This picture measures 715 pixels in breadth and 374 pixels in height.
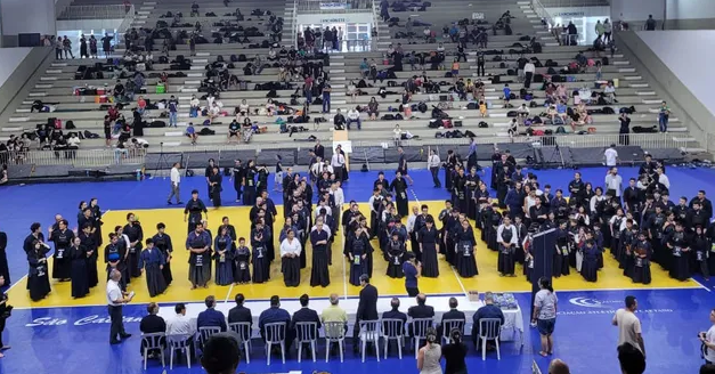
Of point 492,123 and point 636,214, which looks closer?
point 636,214

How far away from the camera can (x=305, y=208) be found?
21834mm

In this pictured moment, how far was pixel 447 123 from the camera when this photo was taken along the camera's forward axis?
38468mm

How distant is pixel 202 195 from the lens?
2995cm

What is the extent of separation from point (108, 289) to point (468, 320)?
6557 mm

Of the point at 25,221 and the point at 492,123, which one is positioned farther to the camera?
the point at 492,123

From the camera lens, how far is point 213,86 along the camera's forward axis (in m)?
41.9

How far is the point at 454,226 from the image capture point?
791 inches

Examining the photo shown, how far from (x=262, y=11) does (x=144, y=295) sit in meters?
35.8

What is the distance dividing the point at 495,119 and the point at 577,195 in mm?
16883

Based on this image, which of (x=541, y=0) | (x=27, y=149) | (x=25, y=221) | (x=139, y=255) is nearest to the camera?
(x=139, y=255)

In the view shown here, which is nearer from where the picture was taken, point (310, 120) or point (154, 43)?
point (310, 120)

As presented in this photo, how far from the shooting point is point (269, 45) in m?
46.5

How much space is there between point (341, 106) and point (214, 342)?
36446mm

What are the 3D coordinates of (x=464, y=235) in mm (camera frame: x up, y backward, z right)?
(-1127, -19340, 2491)

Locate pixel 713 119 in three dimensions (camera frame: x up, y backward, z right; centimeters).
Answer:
(287, -3538, 1502)

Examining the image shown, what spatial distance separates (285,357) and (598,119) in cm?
2820

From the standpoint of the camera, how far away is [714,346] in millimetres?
12346

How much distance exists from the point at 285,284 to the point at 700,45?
25246mm

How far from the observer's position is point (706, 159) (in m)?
35.2

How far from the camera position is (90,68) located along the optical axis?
4368 cm

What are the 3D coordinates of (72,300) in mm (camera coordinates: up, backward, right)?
(-2504, -18070, -6289)

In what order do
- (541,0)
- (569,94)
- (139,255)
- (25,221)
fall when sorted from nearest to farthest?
(139,255) < (25,221) < (569,94) < (541,0)
